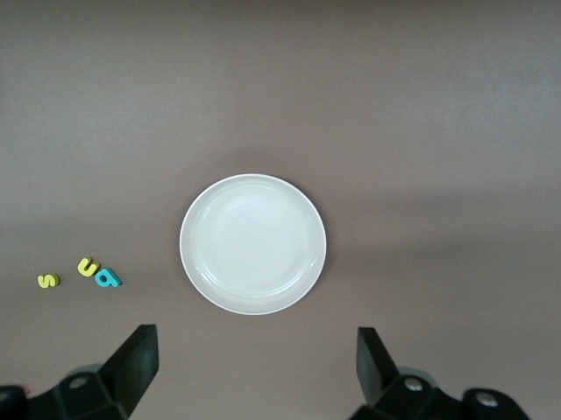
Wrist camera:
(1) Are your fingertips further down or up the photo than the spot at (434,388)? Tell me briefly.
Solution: In the photo, the fingertips appear further up.
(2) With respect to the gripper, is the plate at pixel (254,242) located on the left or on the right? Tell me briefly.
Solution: Left.
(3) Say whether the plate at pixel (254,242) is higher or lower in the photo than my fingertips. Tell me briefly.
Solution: The plate at pixel (254,242) is higher in the photo.
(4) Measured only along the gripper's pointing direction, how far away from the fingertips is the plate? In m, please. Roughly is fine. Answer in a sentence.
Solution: It's 0.32 meters.
